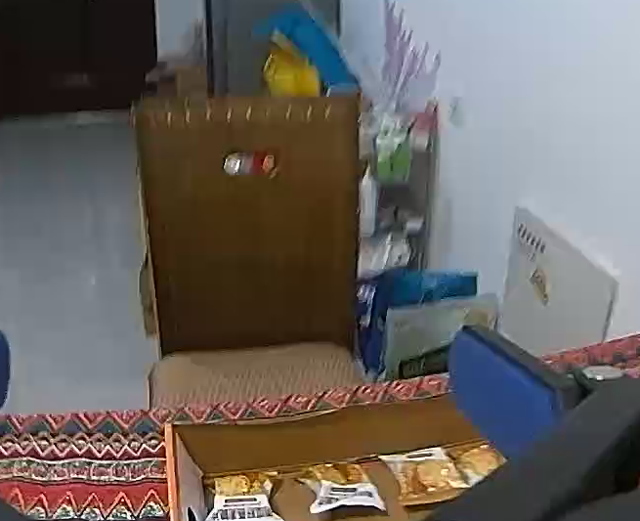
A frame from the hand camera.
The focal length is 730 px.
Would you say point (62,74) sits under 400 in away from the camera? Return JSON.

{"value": true}

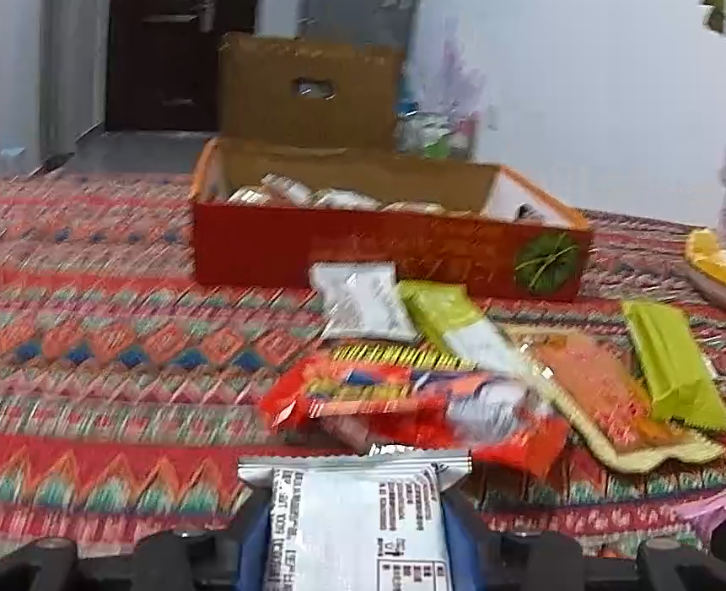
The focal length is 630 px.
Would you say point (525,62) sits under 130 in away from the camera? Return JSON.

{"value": true}

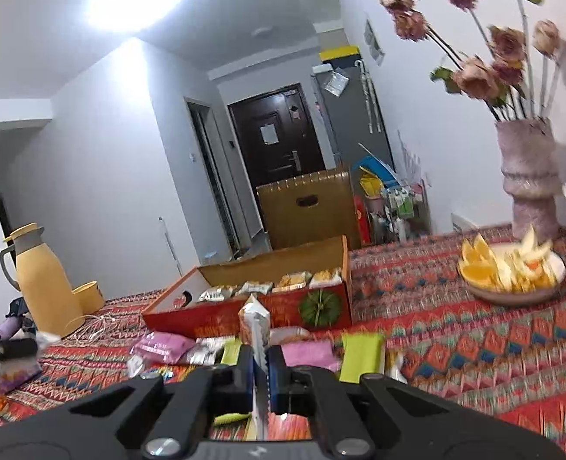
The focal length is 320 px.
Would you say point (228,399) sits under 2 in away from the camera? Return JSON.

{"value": false}

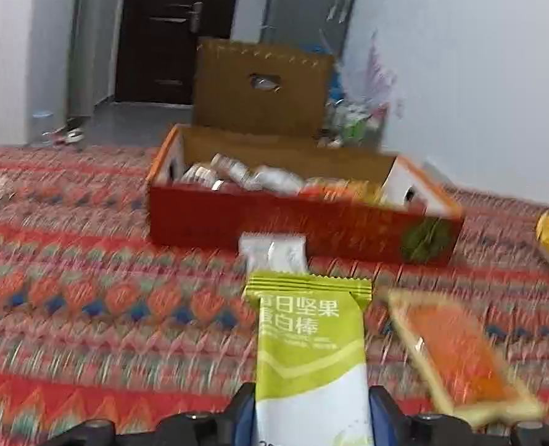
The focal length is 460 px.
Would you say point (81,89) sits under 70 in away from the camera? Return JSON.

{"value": false}

